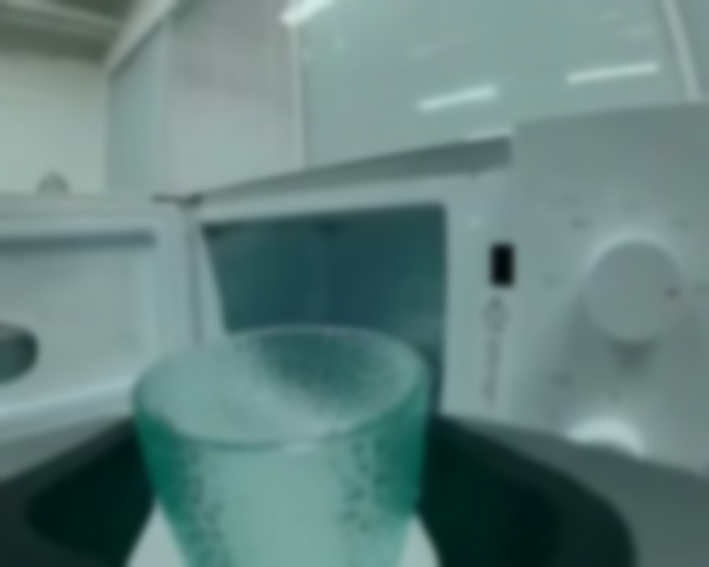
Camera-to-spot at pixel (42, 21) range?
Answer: 1.54 metres or so.
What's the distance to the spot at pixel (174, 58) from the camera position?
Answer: Looks like 1.56 metres.
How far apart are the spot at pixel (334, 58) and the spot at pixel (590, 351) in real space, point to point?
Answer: I get 1.16 metres.
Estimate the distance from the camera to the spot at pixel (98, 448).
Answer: 0.06 metres from the camera.
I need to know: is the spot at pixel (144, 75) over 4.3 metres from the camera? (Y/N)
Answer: N
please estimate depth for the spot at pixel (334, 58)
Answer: 1.01 metres from the camera.
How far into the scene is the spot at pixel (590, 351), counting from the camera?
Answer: Looks like 0.14 metres.
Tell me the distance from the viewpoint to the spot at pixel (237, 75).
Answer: 1.28 metres or so.
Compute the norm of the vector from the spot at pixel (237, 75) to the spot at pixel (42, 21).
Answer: Somewhere around 2.14 metres.
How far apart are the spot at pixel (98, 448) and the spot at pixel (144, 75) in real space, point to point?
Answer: It's about 2.56 metres.
